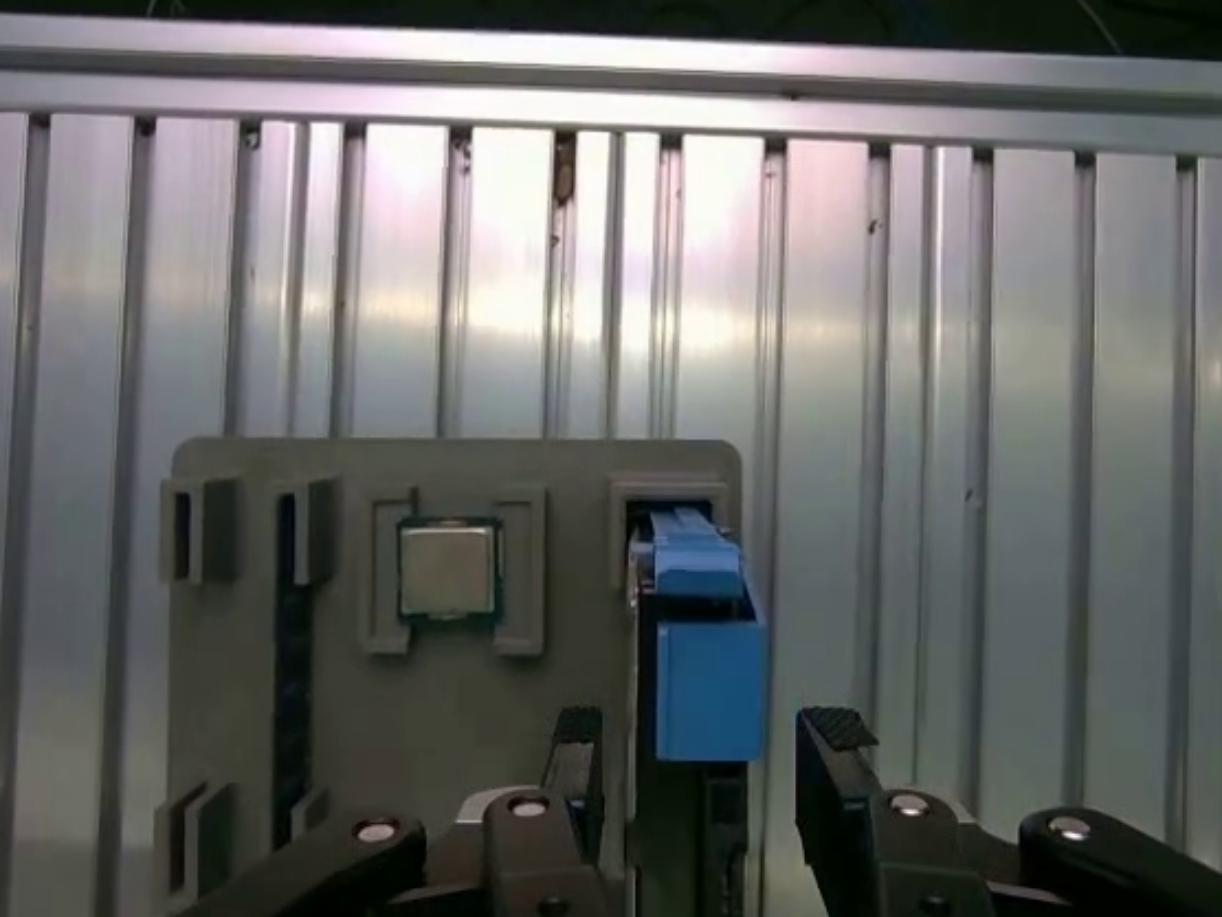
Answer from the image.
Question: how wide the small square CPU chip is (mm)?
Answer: 34 mm

